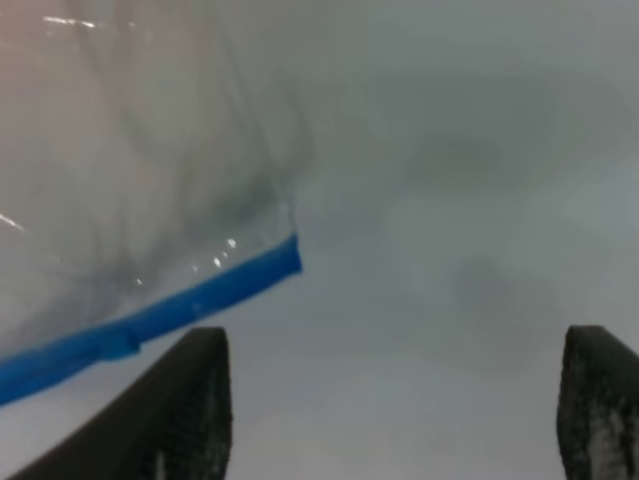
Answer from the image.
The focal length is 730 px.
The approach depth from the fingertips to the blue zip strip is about 98 millimetres.
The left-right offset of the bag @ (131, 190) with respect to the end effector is 72 millimetres left.
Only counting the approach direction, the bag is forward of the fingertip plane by 109 millimetres.
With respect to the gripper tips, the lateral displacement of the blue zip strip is 105 millimetres left.
